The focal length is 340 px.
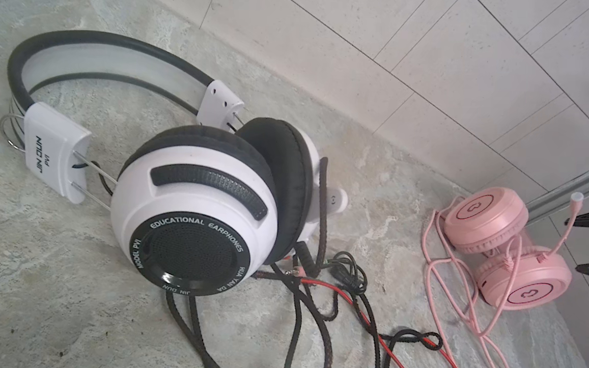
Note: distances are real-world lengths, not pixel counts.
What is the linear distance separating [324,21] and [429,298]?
36.2cm

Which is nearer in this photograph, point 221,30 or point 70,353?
point 70,353

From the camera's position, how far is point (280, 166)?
228 millimetres

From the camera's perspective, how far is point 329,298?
319mm

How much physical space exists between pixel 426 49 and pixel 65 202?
515 mm

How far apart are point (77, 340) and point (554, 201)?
942mm

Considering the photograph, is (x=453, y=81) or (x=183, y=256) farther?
(x=453, y=81)

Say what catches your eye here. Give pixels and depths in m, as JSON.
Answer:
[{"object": "pink headphones", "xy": [517, 251], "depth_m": 0.485}]

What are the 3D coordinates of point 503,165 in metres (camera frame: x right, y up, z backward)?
(0.409, 0.026, -0.758)

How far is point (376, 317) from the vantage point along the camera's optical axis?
0.348 m

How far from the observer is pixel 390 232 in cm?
45.7

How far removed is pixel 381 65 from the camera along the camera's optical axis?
1.843ft

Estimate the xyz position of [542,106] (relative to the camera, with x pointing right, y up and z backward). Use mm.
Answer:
(408, 113, -661)

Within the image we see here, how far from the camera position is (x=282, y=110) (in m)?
0.453

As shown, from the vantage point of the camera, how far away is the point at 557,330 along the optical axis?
2.086 feet

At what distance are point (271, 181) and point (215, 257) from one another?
5.1 centimetres

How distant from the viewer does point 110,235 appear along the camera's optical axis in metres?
0.218

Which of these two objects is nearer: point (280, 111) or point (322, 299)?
point (322, 299)
